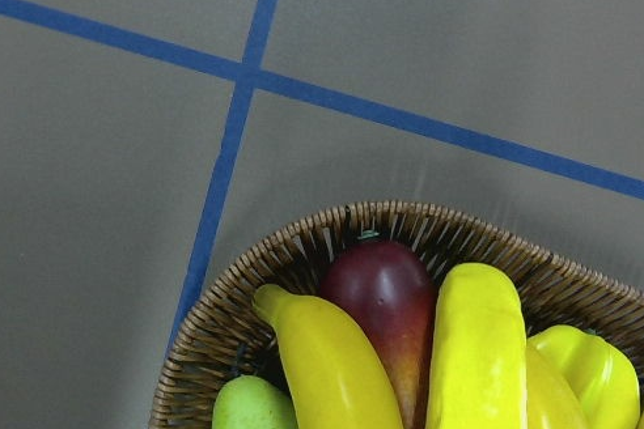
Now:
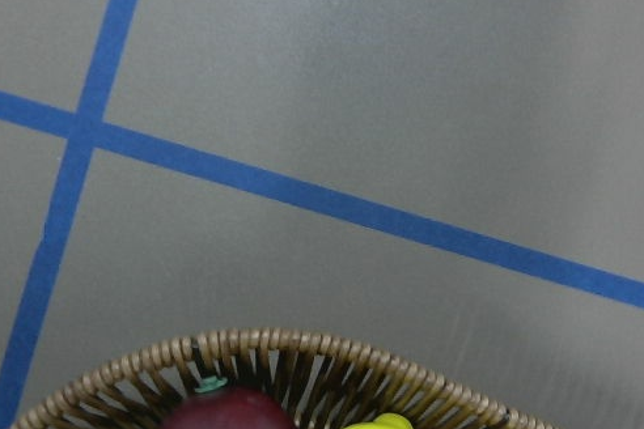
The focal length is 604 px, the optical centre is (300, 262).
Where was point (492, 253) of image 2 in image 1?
[533, 159]
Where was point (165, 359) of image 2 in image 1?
[329, 219]
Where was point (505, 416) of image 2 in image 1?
[550, 256]
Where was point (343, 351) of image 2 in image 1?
[443, 214]
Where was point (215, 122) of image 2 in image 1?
[338, 68]
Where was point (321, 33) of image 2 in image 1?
[411, 4]
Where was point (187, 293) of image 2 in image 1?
[321, 190]
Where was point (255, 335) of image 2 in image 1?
[386, 204]
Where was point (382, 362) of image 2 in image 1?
[469, 222]
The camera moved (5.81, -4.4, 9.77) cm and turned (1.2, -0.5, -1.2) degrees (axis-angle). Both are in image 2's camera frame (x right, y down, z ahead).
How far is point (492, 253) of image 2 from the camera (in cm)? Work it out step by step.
In image 1: (533, 159)
Lens distortion: small
With the camera's turn undone = (533, 159) rotated by (-1.2, 0.5, 1.2) degrees = (540, 177)
Shift in y = 177 - 253 = -76 px
Pixels from centre = 177 - 262 = -85 px
Depth = (focal length · move down - pixels from centre · move ahead) / shift = (604 · (-4.4) - (-85) · 9.77) / (-76) = (-2657.6 - (-830.45)) / (-76) = -1827.15 / (-76) = 24.0 cm
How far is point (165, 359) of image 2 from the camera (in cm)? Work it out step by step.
In image 1: (329, 219)
Lens distortion: small
With the camera's turn undone = (329, 219) rotated by (-1.2, 0.5, 1.2) degrees = (335, 232)
Shift in x = 335 - 165 = 170 px
Pixels from centre = 335 - 300 = 35 px
Depth = (focal length · move right - pixels from centre · move ahead) / shift = (604 · 5.81 - 35 · 9.77) / 170 = (3509.24 - 341.95) / 170 = 3167.29 / 170 = 18.6 cm
